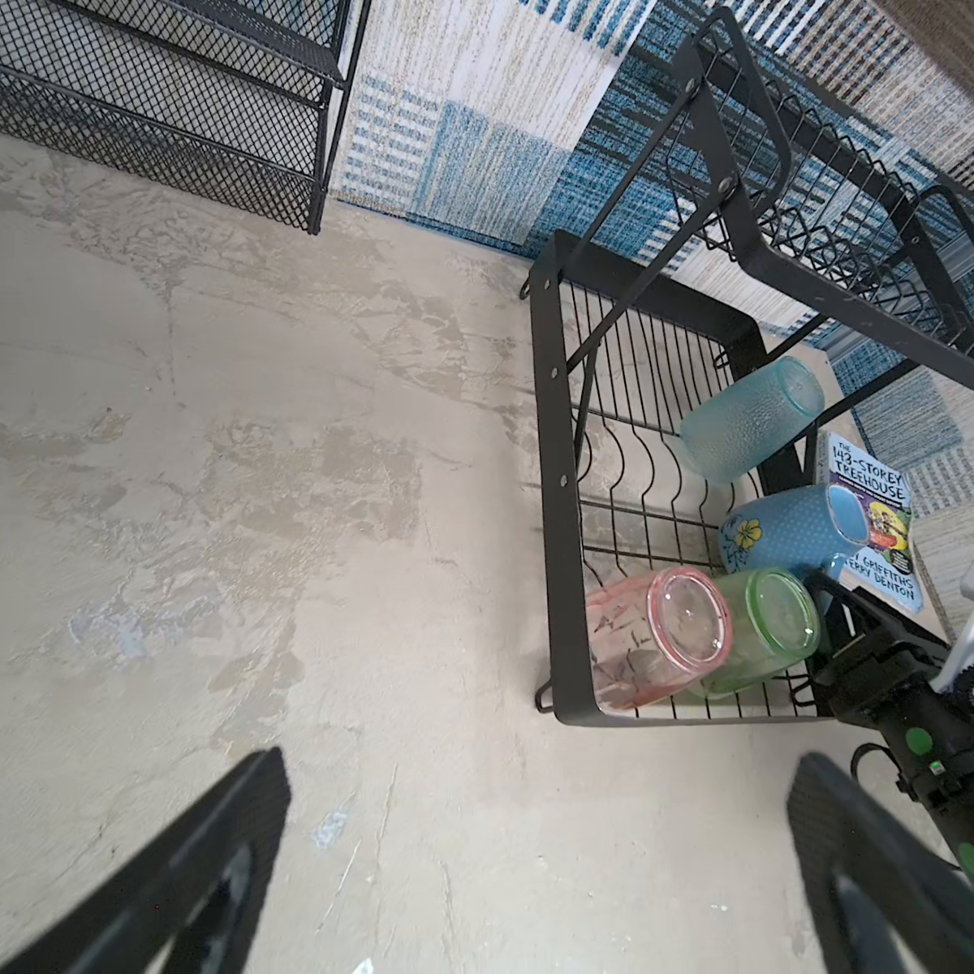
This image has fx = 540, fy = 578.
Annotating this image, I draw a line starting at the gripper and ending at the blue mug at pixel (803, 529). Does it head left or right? right
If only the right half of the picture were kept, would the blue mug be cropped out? no
